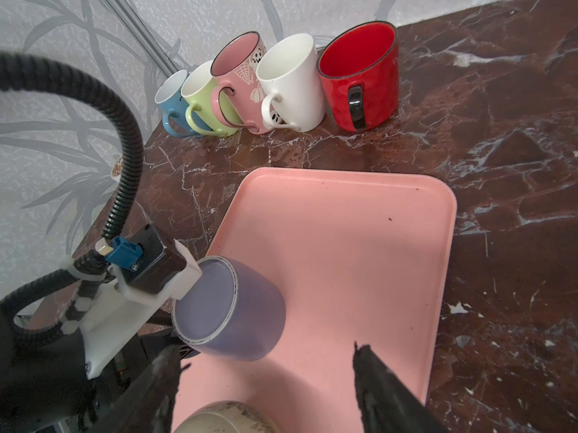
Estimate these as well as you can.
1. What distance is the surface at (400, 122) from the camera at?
33.0 centimetres.
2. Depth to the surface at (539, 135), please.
25.9 centimetres.
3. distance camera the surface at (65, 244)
57.3 centimetres.
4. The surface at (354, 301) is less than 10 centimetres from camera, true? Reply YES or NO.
NO.
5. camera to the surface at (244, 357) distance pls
23.5 centimetres.
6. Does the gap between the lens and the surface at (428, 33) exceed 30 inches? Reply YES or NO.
NO.
